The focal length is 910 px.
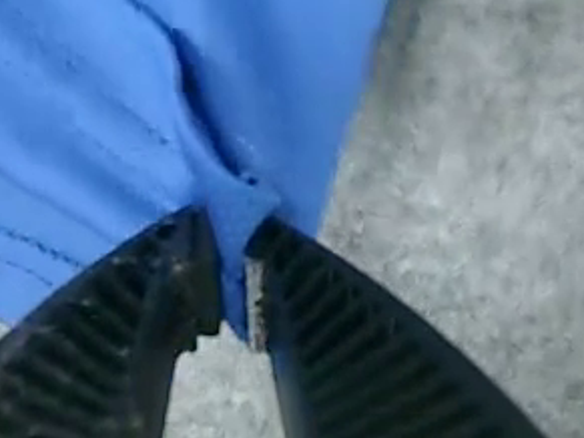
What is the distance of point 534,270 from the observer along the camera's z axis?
7.40 inches

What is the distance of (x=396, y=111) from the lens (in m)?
0.172

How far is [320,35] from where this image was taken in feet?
0.497

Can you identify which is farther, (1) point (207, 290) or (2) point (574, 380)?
(2) point (574, 380)

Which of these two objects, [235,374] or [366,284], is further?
[235,374]

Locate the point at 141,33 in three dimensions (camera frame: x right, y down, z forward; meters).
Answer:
(-0.025, -0.031, 0.148)

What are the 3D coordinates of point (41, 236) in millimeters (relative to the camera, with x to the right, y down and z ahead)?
(-45, 3, 166)

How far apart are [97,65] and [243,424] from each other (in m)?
0.087

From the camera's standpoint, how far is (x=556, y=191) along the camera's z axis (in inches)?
7.13

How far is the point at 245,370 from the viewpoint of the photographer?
0.642 feet

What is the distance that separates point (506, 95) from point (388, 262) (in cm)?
4.1

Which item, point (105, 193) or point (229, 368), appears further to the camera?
point (229, 368)

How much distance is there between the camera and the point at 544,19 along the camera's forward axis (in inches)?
6.52

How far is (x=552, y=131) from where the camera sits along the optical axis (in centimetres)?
17.5

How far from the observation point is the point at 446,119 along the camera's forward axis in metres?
0.173

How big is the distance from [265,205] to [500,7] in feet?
0.206

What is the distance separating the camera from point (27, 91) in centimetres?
15.4

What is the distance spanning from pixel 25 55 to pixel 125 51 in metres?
0.018

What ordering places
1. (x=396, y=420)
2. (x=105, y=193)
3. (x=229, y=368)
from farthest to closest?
1. (x=229, y=368)
2. (x=105, y=193)
3. (x=396, y=420)

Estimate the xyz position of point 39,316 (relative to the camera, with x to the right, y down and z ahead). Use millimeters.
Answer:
(-29, 11, 108)

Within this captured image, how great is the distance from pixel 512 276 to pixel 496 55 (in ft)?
0.154

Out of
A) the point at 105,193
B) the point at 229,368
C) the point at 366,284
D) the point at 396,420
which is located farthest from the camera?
the point at 229,368
